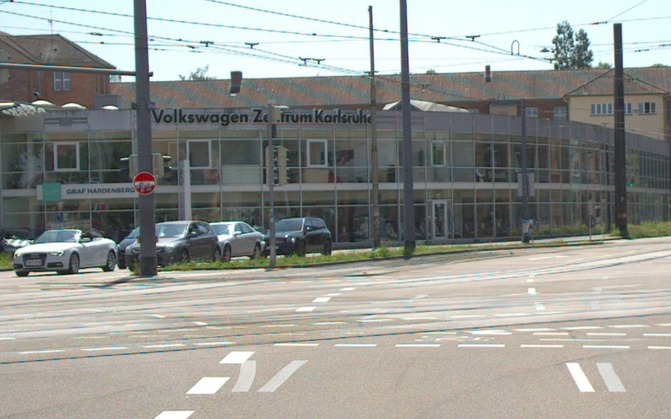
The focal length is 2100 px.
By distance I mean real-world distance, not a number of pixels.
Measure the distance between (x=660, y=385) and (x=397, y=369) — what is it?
2.70m

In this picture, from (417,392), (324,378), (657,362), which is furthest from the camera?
(657,362)

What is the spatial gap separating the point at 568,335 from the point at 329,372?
5277mm

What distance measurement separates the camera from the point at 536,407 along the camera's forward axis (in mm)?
16964

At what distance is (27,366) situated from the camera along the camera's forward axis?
20.9 m

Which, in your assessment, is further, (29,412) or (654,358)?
(654,358)

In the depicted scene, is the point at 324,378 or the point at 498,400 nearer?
the point at 498,400

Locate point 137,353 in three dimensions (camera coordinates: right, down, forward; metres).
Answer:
(-2.14, 1.54, 22.70)

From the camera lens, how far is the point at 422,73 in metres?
76.7

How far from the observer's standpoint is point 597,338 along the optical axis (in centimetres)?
2417

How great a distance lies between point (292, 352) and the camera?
2235 centimetres

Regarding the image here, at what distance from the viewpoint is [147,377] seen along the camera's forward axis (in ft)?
64.3

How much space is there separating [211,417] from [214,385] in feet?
8.32

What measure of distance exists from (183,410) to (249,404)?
70 centimetres

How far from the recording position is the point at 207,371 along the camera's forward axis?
65.9ft

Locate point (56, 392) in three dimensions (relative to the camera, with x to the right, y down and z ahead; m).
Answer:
(-2.44, 1.59, 18.40)

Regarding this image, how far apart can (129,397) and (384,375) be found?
2.79 metres

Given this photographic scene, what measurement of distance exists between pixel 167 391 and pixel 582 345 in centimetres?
644

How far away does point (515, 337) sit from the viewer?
24.4m

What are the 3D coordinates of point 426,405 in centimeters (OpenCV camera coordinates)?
(74, 159, 1712)

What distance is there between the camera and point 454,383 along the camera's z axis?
1912 cm

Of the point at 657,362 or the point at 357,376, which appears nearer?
the point at 357,376

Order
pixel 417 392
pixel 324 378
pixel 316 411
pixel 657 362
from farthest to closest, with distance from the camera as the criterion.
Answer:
pixel 657 362, pixel 324 378, pixel 417 392, pixel 316 411
